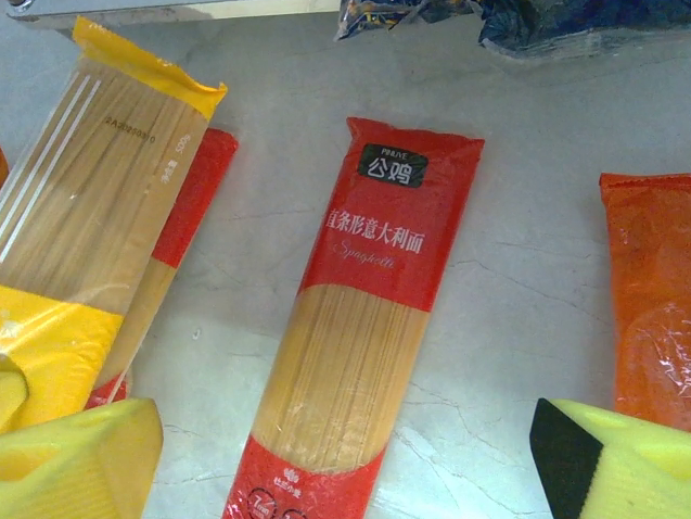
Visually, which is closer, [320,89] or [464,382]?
[464,382]

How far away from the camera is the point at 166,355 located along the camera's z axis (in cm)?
32.2

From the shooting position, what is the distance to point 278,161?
309 millimetres

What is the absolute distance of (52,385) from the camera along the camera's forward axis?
22.5 centimetres

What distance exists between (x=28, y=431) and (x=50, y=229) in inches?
7.30

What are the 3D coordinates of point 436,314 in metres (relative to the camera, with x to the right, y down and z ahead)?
(0.055, 0.033, 0.259)

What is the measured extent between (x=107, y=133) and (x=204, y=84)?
0.136 meters

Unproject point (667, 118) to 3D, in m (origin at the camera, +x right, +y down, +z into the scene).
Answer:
(0.175, -0.076, 0.231)

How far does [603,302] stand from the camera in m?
0.231

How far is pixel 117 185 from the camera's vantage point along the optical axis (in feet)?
0.750

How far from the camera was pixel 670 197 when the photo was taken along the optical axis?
195mm

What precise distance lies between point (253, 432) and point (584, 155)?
0.845 feet

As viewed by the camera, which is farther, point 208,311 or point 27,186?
point 208,311

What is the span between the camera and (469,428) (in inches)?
9.66

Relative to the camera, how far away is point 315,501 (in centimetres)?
24.2

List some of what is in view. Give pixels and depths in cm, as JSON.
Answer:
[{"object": "orange bag", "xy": [650, 304], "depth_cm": 19.2}, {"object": "free red pack", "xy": [368, 314], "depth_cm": 24.4}]

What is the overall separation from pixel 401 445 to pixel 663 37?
234mm
